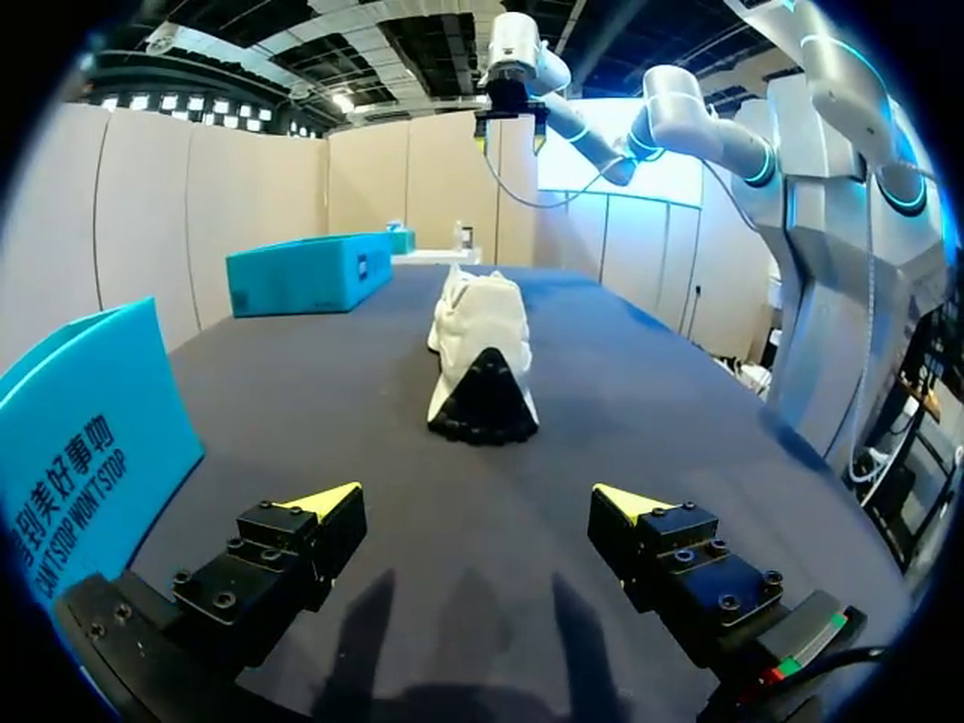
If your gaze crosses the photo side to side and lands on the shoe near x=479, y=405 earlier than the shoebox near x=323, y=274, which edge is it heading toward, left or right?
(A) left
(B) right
(A) left
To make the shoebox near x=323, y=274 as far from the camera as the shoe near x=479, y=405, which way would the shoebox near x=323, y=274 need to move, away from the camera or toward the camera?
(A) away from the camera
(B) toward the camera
(B) toward the camera
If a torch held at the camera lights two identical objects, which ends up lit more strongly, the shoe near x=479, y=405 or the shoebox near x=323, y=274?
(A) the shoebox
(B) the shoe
(B) the shoe
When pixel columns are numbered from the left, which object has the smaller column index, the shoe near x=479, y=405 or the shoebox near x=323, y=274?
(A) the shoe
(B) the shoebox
(B) the shoebox
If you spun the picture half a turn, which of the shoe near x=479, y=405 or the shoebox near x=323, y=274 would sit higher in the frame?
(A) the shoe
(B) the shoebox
(A) the shoe
